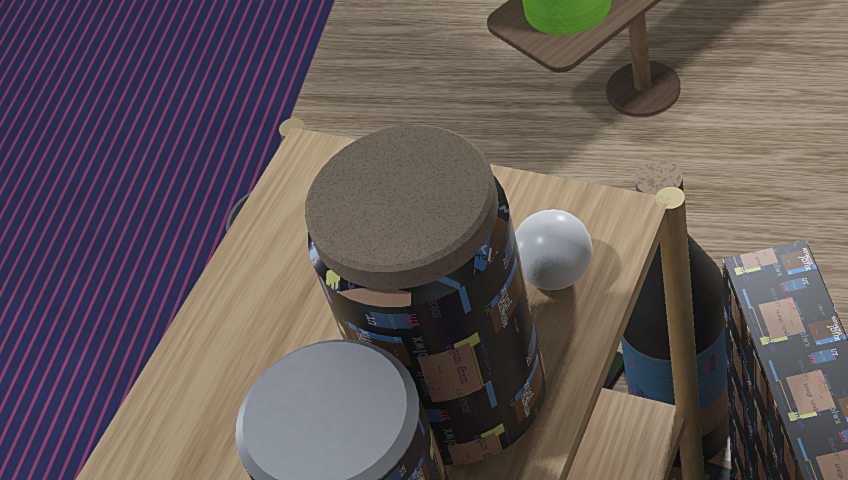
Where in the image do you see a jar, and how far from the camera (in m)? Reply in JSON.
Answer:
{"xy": [432, 280], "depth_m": 0.540}

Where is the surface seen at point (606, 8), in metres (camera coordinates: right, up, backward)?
(0.156, 0.198, -1.192)

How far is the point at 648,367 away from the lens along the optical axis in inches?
39.19

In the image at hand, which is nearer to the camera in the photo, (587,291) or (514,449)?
(514,449)

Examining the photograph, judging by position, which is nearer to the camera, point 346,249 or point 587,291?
point 346,249

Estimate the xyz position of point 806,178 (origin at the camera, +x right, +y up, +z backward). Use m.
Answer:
(0.344, 0.055, -1.251)

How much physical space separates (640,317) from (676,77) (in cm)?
45.7

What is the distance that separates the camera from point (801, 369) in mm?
824

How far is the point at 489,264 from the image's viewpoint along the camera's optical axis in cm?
55.0

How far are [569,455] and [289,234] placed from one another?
0.209 m

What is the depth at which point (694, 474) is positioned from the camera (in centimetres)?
92.4

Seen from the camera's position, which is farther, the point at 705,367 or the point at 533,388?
the point at 705,367

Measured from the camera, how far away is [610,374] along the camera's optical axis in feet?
3.768

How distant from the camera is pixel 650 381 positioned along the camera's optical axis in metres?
1.009

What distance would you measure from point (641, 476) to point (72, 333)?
1.499 m

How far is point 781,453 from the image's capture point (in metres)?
0.831

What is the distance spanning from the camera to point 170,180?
236.0 cm

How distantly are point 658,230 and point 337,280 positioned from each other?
0.221m
